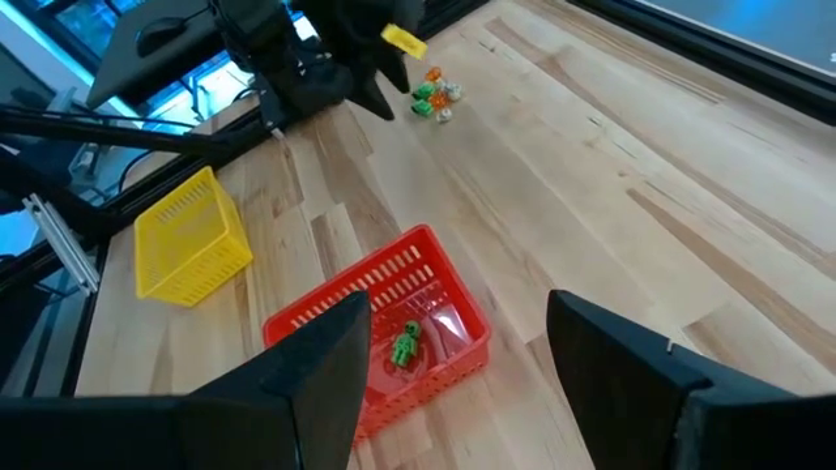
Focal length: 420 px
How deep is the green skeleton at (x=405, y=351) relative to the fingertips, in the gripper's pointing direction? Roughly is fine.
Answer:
About 17 cm.
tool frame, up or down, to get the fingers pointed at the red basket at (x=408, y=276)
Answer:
Move the gripper down.
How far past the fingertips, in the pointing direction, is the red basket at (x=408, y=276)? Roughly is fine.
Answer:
22 cm in the pointing direction.
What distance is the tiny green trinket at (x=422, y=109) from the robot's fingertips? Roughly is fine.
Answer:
Around 42 cm, I'd say.
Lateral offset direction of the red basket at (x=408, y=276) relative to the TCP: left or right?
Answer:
Looks like left.
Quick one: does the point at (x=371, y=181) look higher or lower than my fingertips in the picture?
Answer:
In the picture, the point at (x=371, y=181) appears higher than the fingertips.
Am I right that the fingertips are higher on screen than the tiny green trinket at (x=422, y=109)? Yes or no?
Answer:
No.
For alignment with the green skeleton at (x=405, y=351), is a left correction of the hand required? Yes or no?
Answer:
yes
